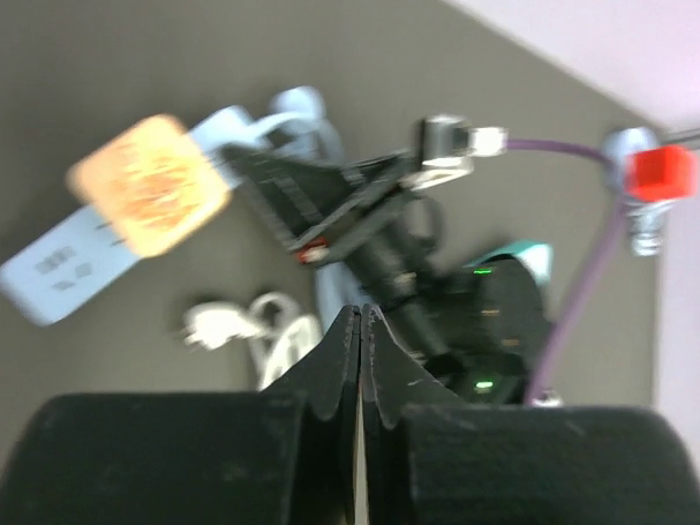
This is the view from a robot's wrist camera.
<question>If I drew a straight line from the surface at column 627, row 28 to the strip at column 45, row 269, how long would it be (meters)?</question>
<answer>approximately 0.634 m</answer>
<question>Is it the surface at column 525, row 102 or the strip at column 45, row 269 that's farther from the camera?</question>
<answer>the surface at column 525, row 102</answer>
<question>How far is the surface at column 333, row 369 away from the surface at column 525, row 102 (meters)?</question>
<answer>approximately 0.578 m</answer>
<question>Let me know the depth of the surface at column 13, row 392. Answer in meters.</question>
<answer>approximately 0.286 m</answer>
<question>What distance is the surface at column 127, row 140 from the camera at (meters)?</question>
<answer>approximately 0.220 m</answer>
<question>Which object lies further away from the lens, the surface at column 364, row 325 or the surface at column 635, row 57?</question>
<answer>the surface at column 635, row 57</answer>
